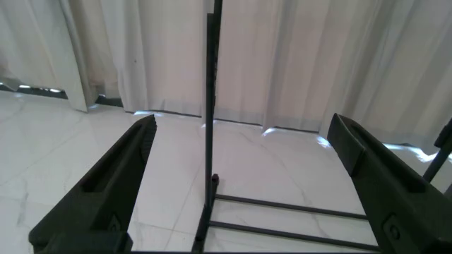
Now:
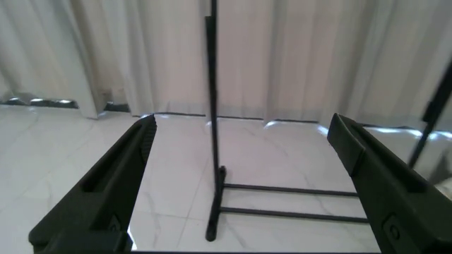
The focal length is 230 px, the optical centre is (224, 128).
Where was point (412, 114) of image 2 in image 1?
[415, 132]
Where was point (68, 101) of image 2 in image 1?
[57, 90]
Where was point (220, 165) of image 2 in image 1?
[213, 173]
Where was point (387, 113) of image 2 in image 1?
[390, 129]
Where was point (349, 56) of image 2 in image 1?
[357, 67]
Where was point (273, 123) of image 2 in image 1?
[272, 130]
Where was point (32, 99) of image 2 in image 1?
[19, 86]
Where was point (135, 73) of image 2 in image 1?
[131, 67]
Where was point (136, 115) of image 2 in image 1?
[129, 111]
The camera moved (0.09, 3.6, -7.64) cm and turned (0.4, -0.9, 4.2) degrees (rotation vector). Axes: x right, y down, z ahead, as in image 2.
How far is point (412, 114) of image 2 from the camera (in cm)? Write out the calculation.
Match in image 1: (415, 132)
Lens distortion: small
With the camera's turn undone = (415, 132) rotated by (-0.4, 0.9, -4.2) degrees = (421, 119)
Shift in x = 421 - 412 = 9 px, too small to triangulate
Depth ≈ 147.4 cm
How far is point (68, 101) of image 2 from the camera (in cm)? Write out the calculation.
Match in image 1: (57, 90)
Lens distortion: small
With the camera's turn undone = (57, 90) rotated by (-0.4, 0.9, -4.2) degrees = (60, 104)
Shift in x = 60 - 68 = -8 px, too small to triangulate
Depth ≈ 177.3 cm
